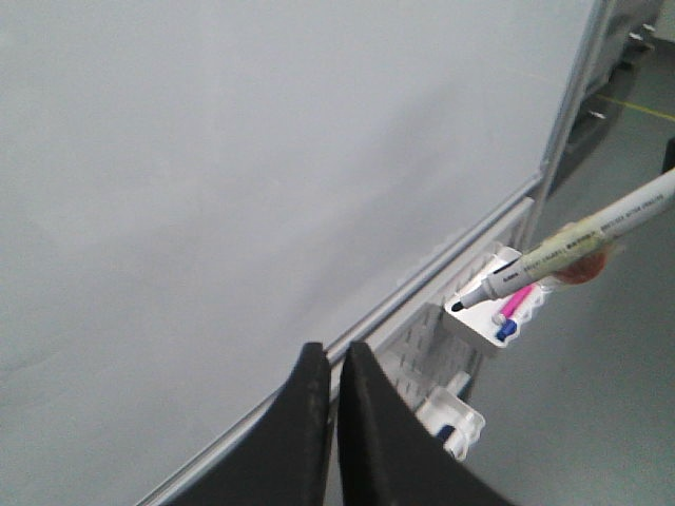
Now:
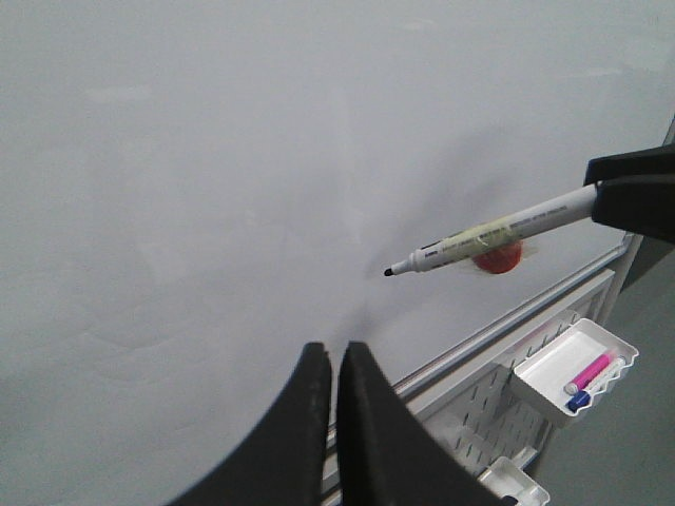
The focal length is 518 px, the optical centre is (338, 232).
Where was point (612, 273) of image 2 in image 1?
[531, 201]
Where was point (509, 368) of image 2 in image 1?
[441, 306]
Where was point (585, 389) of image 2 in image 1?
[511, 317]
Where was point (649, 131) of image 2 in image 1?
[563, 57]
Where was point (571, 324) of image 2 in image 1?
[495, 254]
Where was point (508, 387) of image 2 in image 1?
[441, 324]
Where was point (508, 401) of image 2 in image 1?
[441, 335]
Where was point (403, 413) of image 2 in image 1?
on the gripper
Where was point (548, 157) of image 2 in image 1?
[470, 91]
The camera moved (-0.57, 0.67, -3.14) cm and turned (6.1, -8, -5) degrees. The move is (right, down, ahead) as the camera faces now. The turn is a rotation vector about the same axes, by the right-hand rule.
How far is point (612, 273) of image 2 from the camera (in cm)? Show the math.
In image 1: (531, 201)
Lens distortion: small
Without the rotation = (531, 201) rotated by (-6.1, 8, 5) degrees = (618, 277)
Parallax in x = 618 - 612 = 6 px, too small to triangulate
Estimated depth: about 73.4 cm
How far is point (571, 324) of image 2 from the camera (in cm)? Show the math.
In image 1: (495, 254)
Lens distortion: small
Without the rotation = (495, 254) rotated by (-6.1, 8, 5) degrees = (575, 330)
Parallax in y = 330 - 324 = 6 px, too small to triangulate
Estimated depth: about 75.0 cm
